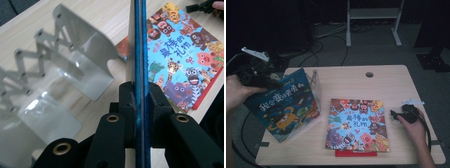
(1) please estimate depth for the blue book seen at column 138, row 42
Solution: approximately 10.0cm
(2) need distance the point at column 105, row 149 to the blue book seen at column 138, row 42
Solution: approximately 7.2cm
(3) Please determine whether the point at column 192, row 90 is closer to the camera than the point at column 210, row 107.
Solution: yes
